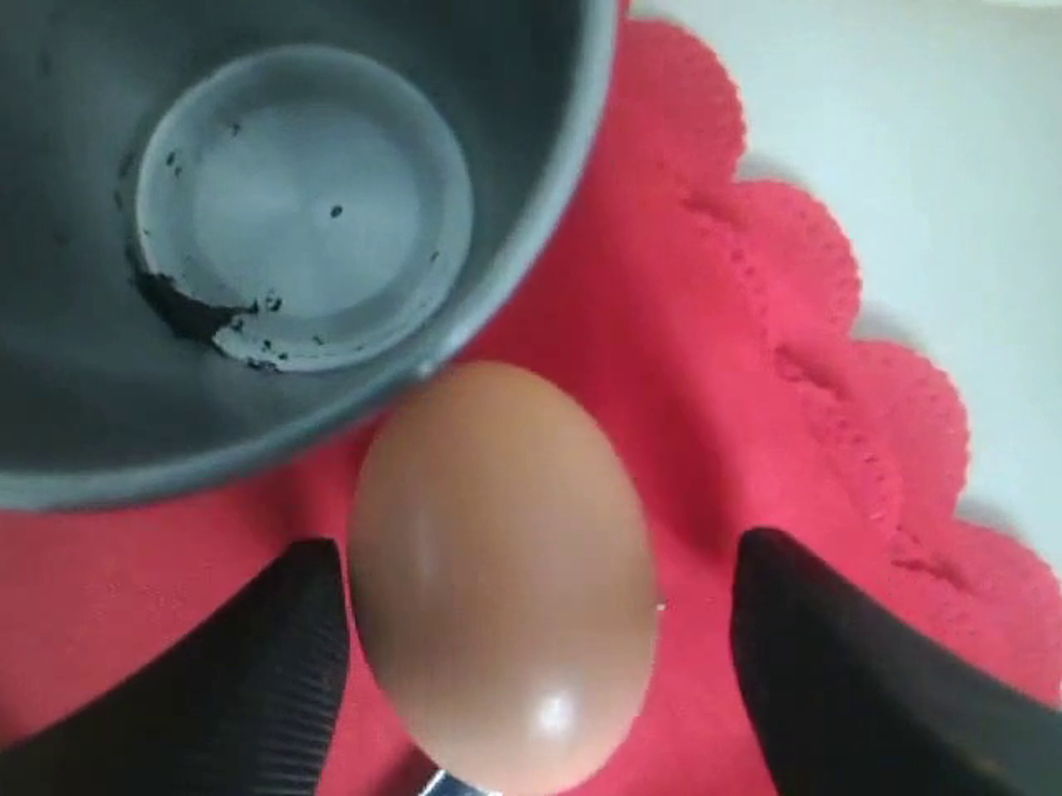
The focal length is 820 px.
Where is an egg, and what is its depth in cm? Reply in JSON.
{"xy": [496, 564], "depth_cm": 9.8}
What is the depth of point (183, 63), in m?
0.129
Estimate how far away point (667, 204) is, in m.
0.140
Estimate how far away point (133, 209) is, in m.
0.134
